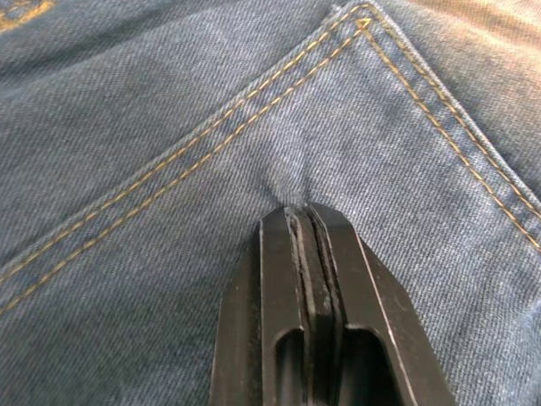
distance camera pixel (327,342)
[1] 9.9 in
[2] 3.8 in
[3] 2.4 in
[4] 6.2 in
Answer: [3]
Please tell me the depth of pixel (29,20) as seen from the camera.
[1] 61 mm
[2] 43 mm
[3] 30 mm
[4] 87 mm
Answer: [4]
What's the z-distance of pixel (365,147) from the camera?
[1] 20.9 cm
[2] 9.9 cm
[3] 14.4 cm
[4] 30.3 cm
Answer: [2]
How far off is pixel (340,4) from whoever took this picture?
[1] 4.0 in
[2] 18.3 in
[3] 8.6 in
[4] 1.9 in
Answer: [1]
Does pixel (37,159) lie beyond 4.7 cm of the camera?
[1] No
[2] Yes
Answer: [2]
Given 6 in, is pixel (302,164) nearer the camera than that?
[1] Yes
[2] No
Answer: [1]
